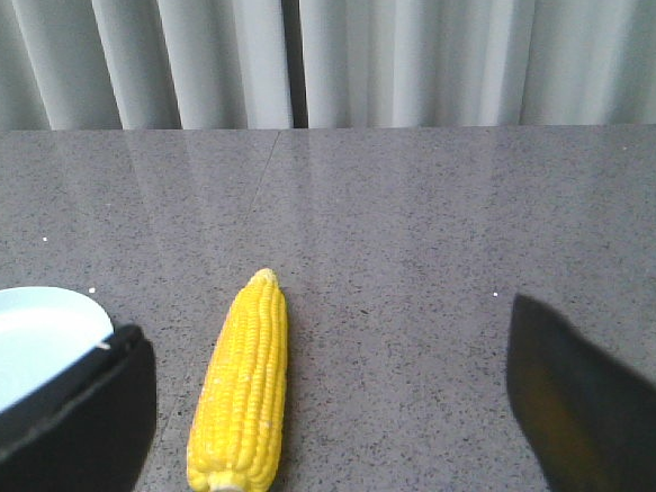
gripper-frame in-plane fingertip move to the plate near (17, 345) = 23.4 cm to the left / 17.1 cm down
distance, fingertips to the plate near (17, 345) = 38.6 cm
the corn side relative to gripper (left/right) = left
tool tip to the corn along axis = 16.6 cm
